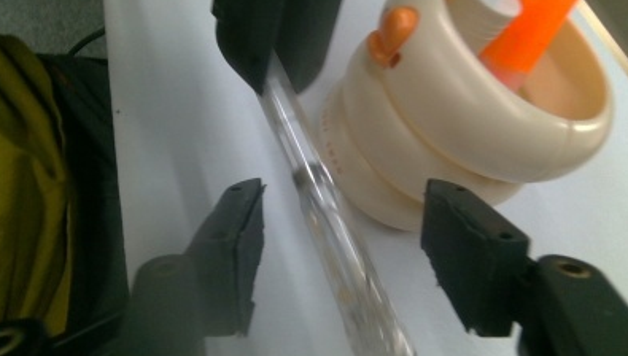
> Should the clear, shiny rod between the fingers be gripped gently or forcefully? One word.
Gently
> Checking: how far is the spot at 533,32 from my camera right now?
Approximately 14.4 centimetres.
> Which one is deeper in the image, the surface at 382,180 or the surface at 409,85?
The surface at 382,180.
> Give me the direct distance from the surface at 183,38 to the spot at 533,32.
Approximately 17.8 centimetres.
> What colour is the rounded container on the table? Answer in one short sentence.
The container is cream.
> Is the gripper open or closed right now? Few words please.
It's open
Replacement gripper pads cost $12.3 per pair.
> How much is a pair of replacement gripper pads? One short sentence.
A pair costs $12.3.
